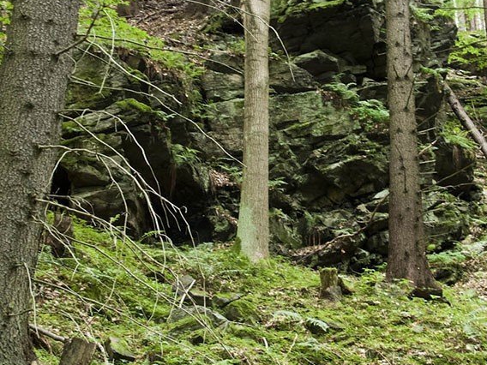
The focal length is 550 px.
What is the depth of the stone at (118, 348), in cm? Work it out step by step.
Edge pixels: (108, 337), (126, 362)
Actual size ≈ 25.4 cm
Size in pixels = √((126 - 108)² + (362 - 337)²) = 31 px
Distance = focal length · actual size / size in pixels = 550 · 25.4 / 31 = 450.6 cm
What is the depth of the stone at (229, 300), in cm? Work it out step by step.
Edge pixels: (212, 300), (243, 295)
Actual size ≈ 37.6 cm
Size in pixels = √((243 - 212)² + (300 - 295)²) = 31 px
Distance = focal length · actual size / size in pixels = 550 · 37.6 / 31 = 667.1 cm
